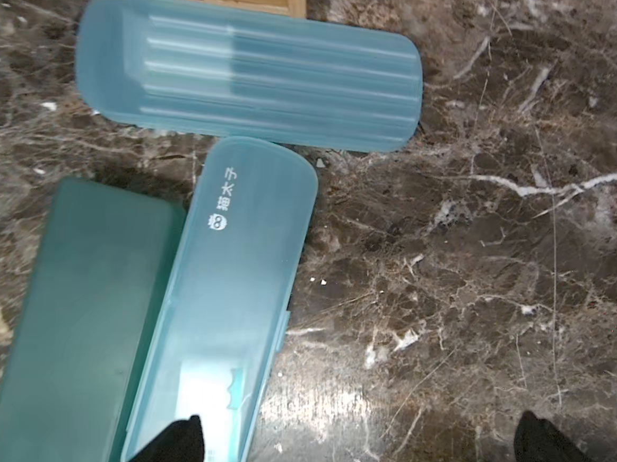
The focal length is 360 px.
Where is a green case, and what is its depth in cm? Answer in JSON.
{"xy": [96, 289], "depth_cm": 20.9}
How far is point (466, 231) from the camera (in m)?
0.266
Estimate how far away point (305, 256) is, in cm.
25.3
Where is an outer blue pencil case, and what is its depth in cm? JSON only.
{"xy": [181, 65], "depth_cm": 22.3}
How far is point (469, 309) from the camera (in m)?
0.264
